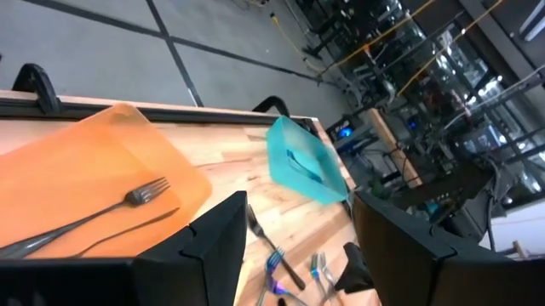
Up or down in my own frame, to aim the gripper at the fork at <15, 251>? down
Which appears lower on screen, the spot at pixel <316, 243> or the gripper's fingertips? the spot at pixel <316, 243>
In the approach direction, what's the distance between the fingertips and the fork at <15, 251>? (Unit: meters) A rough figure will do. 0.13 m
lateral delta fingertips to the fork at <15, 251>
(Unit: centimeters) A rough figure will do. left 27 cm
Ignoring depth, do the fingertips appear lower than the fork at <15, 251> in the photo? no
